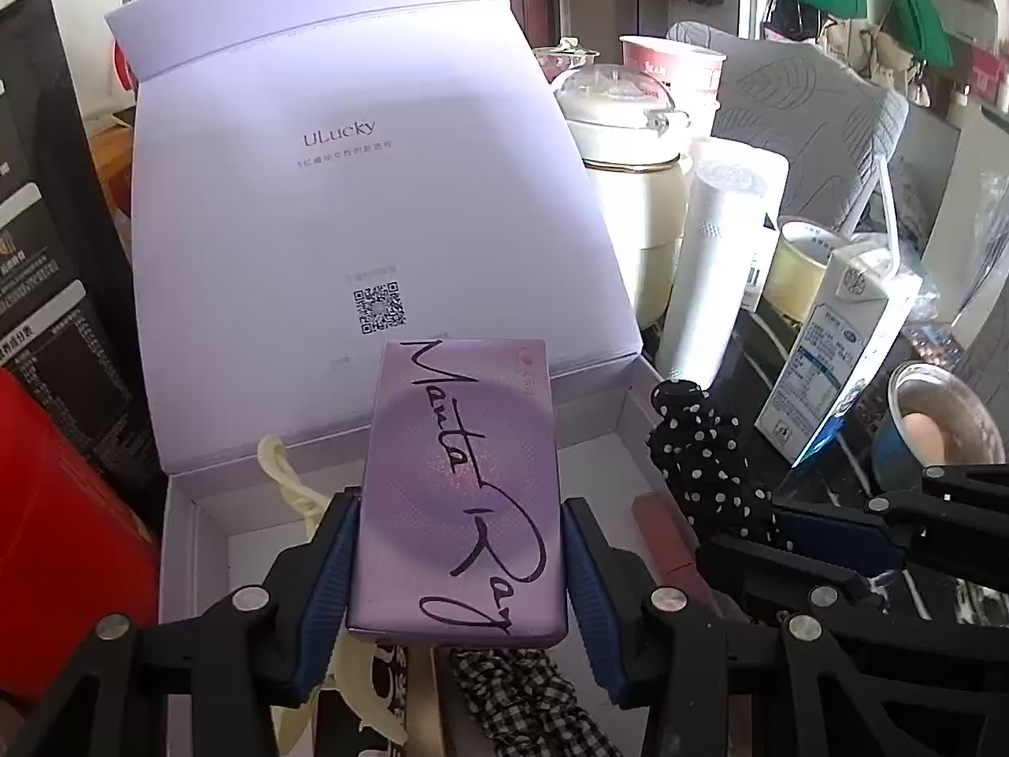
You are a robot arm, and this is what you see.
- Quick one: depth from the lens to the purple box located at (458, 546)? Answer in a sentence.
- From where the picture was taken, the purple box located at (458, 546) is about 108 mm away.
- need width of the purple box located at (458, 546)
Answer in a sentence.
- For the purple box located at (458, 546), the width is 49 mm.
